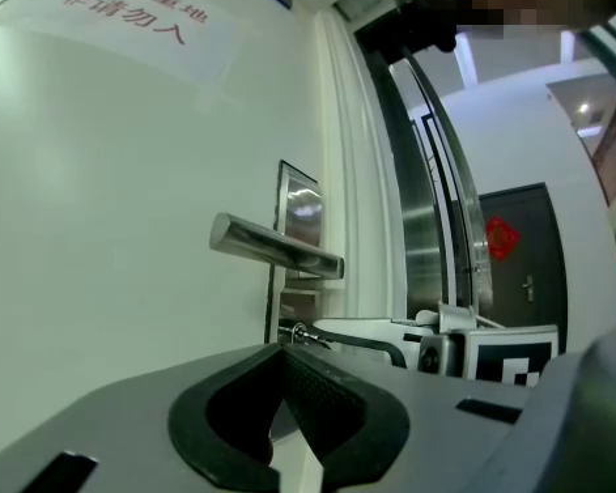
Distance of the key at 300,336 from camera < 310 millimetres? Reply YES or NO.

YES

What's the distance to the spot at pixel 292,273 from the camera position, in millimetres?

203 millimetres

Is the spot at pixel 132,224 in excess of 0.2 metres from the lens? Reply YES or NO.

NO

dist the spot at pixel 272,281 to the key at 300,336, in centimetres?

7 centimetres

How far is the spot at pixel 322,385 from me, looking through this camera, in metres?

0.07 metres

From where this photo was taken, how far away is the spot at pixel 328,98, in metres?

0.34 metres

